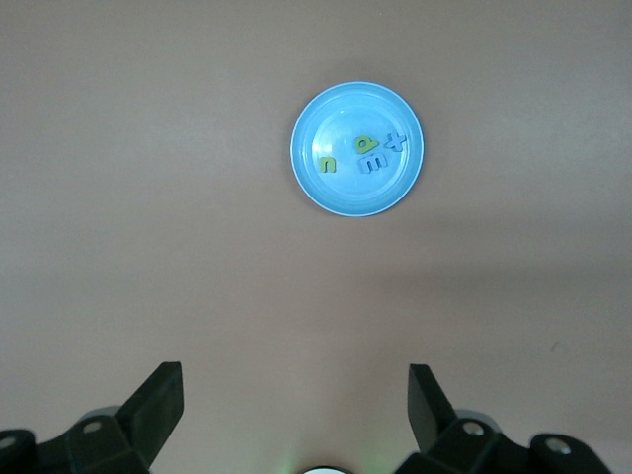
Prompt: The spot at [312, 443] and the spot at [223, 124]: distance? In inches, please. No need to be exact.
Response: 23

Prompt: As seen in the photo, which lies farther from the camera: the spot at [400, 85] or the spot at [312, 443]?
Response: spot at [312, 443]

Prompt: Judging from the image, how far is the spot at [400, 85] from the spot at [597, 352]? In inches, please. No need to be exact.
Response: 21

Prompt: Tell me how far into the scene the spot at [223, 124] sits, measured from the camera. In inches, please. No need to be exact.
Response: 24

